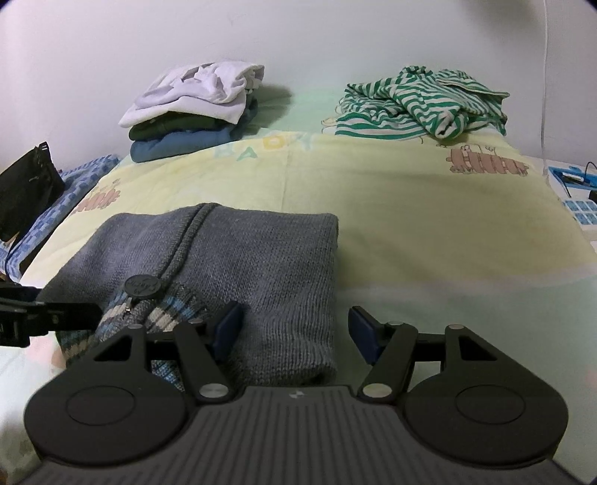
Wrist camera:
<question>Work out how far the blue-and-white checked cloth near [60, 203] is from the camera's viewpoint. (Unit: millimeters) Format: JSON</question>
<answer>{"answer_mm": 491}</answer>
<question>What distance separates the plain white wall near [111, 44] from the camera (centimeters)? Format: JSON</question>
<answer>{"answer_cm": 48.4}</answer>
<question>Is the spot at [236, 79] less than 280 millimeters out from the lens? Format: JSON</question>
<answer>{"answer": false}</answer>
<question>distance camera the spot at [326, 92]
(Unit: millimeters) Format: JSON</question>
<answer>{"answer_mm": 561}</answer>
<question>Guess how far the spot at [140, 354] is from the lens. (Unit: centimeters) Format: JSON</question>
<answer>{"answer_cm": 6.7}</answer>
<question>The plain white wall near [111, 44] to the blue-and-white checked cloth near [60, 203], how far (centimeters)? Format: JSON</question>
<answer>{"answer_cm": 44.6}</answer>
